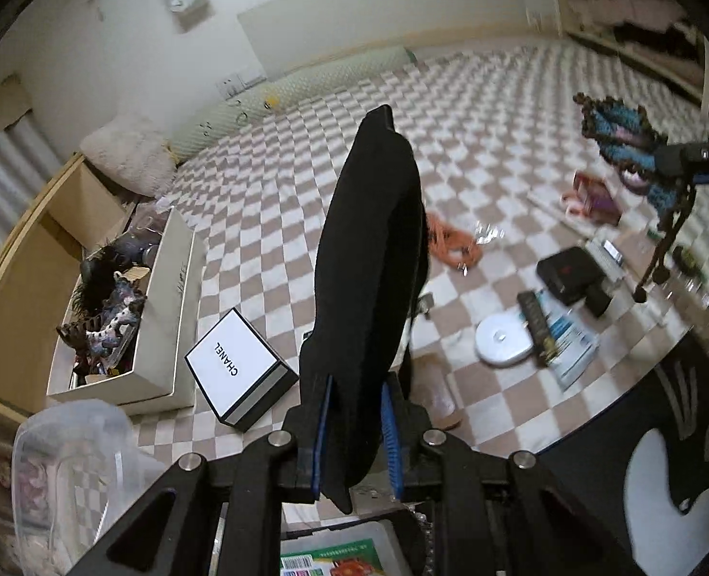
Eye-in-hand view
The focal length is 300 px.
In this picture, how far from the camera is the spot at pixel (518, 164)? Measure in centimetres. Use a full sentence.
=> The spot at pixel (518, 164) appears at a camera distance of 38.8 centimetres.
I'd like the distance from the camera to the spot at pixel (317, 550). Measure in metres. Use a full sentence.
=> In this image, the depth of the spot at pixel (317, 550) is roughly 0.143 metres.
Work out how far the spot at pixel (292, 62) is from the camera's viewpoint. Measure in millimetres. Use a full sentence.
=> From where the picture was taken, the spot at pixel (292, 62) is about 778 millimetres away.
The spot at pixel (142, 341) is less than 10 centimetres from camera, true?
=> Nope.
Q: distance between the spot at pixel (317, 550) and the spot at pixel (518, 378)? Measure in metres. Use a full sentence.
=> Measured point to point, the spot at pixel (317, 550) and the spot at pixel (518, 378) are 0.225 metres apart.
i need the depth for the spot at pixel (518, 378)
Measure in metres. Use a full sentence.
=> Along the camera's viewing axis, the spot at pixel (518, 378) is 0.235 metres out.
